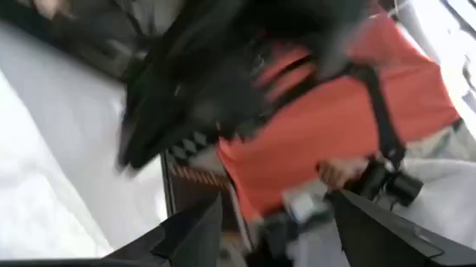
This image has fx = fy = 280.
Measured along the approach axis, the fingertips are short of the cloth at (37, 225) by 0.183 meters.
The side-to-side move that centers the gripper on the cloth at (37, 225) is 0.270 meters left.
